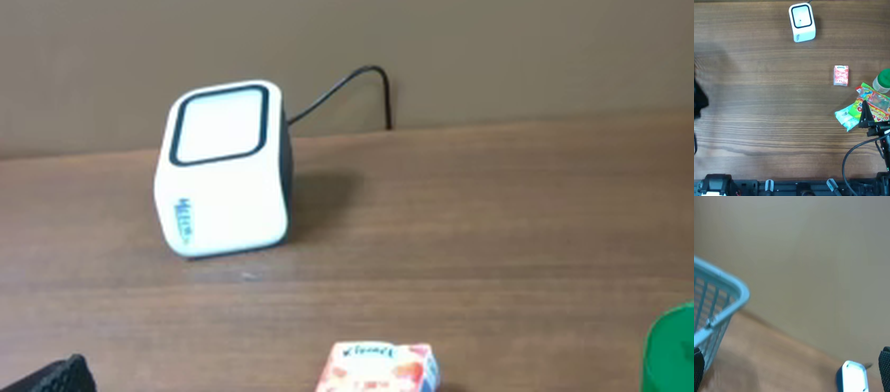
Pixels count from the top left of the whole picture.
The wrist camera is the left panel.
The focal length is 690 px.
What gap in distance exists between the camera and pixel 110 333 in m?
0.456

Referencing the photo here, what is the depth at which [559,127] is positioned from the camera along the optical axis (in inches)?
22.98

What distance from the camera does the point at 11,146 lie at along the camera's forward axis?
76.8cm

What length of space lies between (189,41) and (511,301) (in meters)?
0.405

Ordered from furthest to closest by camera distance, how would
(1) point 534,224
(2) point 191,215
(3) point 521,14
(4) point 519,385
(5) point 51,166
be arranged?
(5) point 51,166
(3) point 521,14
(2) point 191,215
(1) point 534,224
(4) point 519,385

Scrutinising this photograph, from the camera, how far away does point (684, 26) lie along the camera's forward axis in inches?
21.13

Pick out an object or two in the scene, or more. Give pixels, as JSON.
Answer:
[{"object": "thin black cable", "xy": [388, 100]}]

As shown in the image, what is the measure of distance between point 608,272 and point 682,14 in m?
0.262

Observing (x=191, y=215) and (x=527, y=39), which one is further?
(x=527, y=39)

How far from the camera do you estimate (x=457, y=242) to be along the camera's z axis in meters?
0.466

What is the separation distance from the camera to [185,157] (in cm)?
50.9

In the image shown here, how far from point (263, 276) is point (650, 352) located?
0.979 feet

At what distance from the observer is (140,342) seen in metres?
0.443

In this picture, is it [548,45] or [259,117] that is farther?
[548,45]

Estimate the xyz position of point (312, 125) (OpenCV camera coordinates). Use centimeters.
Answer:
(-3.2, -6.8, 66.9)

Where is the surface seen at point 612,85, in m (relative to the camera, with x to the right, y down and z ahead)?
(0.235, -0.097, 0.578)

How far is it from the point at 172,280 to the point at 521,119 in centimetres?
33.0

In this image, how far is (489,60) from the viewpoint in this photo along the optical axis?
23.32 inches
